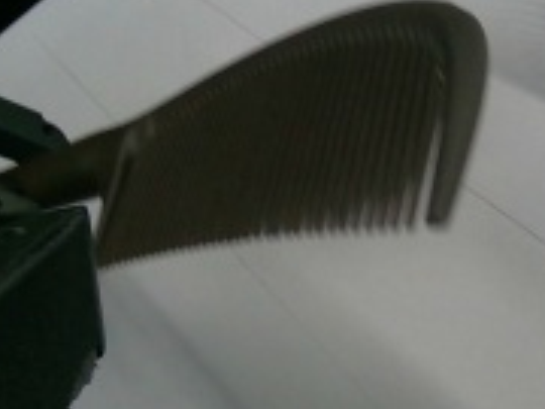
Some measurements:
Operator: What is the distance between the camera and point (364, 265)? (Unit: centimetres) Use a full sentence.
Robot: In this image, the depth of point (364, 265) is roughly 28.3 cm.
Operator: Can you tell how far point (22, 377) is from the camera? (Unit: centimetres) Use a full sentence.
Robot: In camera coordinates, point (22, 377) has a depth of 7.6 cm.
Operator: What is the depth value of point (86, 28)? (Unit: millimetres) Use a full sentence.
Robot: From the lens, point (86, 28) is about 471 mm away.
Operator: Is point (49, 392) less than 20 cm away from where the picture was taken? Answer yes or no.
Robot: yes
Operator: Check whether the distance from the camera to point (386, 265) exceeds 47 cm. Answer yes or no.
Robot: no
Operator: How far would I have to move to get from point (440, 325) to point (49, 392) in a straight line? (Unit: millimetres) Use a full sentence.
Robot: Point (440, 325) and point (49, 392) sit about 198 mm from each other.
